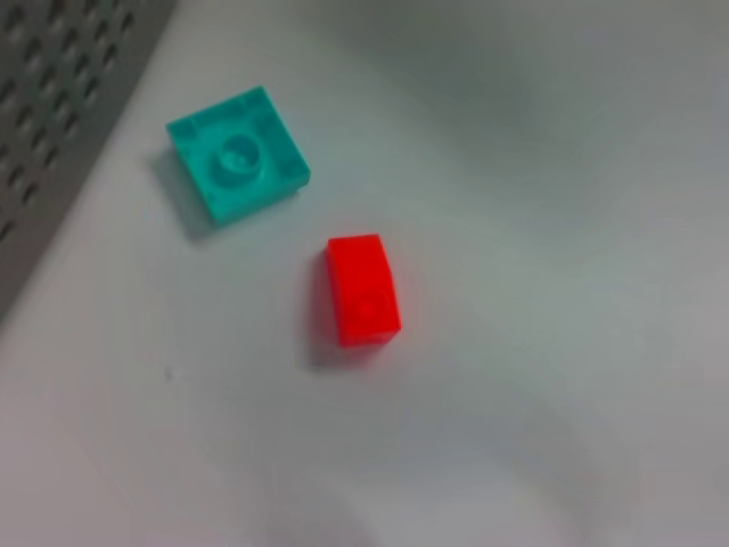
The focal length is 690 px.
Need depth of the surface at [473, 31] from the camera.
A) 237 mm
B) 81 mm
C) 138 mm
A
Need depth of the surface at [256, 358] from the camera.
A) 201 mm
B) 379 mm
A
Need depth of the surface at [369, 209] from the camera.
A) 217 mm
B) 458 mm
A
Need depth of the surface at [647, 51] from the camera.
A) 123 mm
B) 485 mm
C) 244 mm
C
Need depth of the surface at [342, 332] from the camera.
A) 126 mm
B) 196 mm
B
Need depth of the surface at [132, 433] from the camera.
A) 72 mm
B) 192 mm
C) 117 mm
B
camera to the surface at [417, 27] distance pls
A) 235 mm
B) 121 mm
C) 63 mm
A
